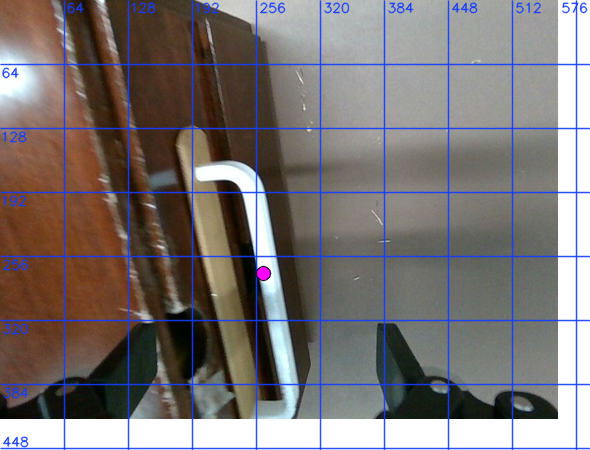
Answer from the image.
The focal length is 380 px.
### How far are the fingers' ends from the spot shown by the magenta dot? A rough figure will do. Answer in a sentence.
I estimate 4 centimeters.

